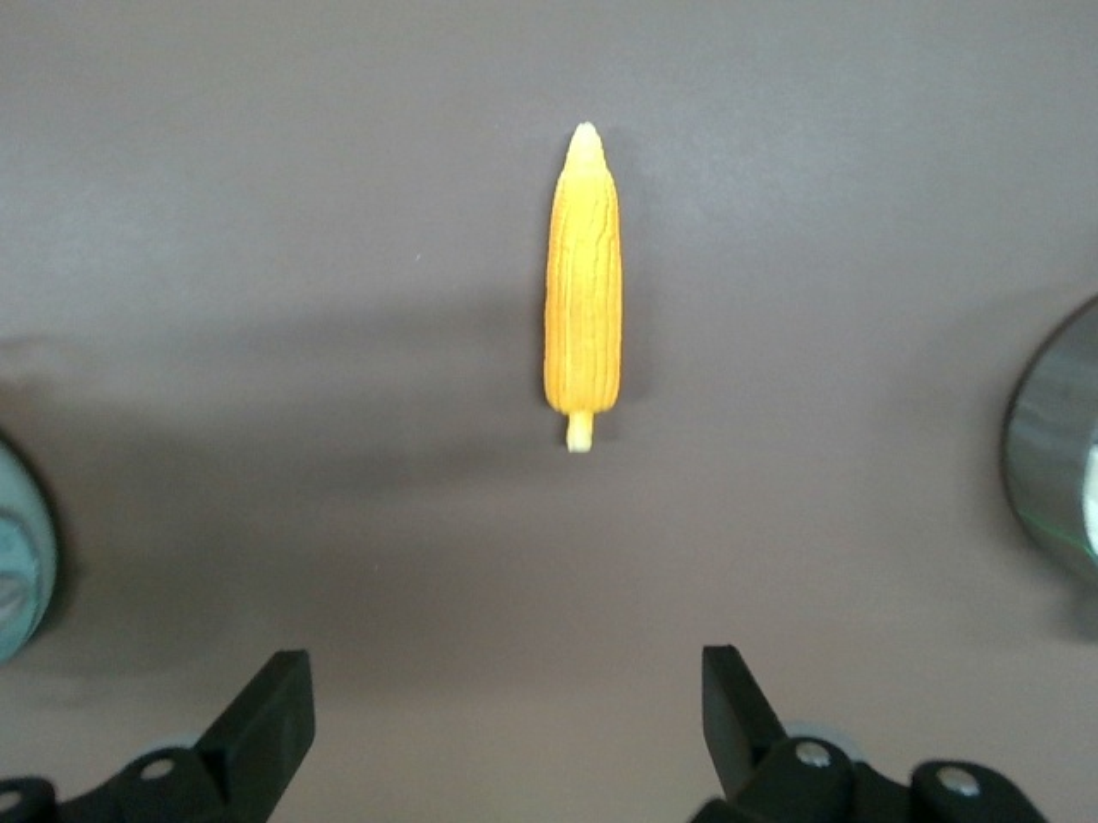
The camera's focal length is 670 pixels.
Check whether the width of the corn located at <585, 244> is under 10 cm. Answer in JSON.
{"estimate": true}
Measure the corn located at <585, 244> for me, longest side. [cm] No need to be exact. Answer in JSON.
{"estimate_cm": 21}
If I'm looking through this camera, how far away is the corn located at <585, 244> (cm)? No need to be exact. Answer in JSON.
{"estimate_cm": 41}
